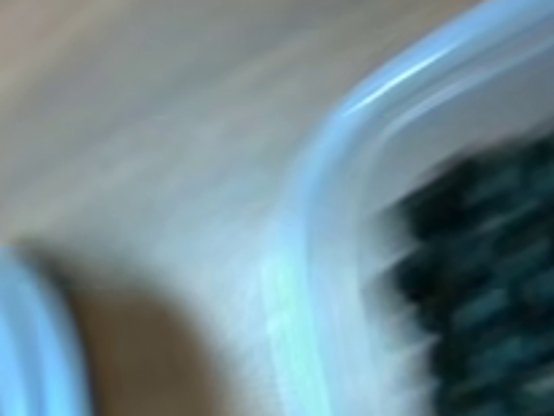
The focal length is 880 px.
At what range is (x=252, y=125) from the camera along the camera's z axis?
30.5cm

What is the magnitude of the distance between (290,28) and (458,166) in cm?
11.8

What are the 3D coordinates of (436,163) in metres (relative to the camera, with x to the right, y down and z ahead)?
(0.034, -0.010, 0.196)

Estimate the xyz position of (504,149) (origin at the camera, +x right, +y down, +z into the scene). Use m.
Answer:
(0.048, -0.012, 0.192)

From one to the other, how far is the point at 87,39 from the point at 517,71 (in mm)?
243

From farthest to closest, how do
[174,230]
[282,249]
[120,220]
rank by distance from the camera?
[120,220]
[174,230]
[282,249]

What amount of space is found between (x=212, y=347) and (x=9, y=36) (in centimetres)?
20.3

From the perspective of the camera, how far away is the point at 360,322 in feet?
0.630

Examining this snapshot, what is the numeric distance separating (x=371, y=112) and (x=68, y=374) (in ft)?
0.690

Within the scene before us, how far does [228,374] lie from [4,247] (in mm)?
162

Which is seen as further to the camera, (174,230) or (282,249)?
(174,230)

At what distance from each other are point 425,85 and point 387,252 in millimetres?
40

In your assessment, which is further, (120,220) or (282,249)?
(120,220)

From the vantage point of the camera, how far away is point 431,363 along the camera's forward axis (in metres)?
0.190

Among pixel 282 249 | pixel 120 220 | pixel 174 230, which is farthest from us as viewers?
pixel 120 220

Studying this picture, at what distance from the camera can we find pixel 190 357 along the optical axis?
32.0cm

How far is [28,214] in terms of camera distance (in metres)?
0.402

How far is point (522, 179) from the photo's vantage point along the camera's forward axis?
18.9cm

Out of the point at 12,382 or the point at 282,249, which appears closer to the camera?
the point at 282,249

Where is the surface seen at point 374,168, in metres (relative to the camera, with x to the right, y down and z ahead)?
(0.020, -0.008, 0.190)

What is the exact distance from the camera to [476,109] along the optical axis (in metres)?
0.185

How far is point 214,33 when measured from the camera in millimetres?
321

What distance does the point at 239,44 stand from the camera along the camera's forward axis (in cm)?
31.3
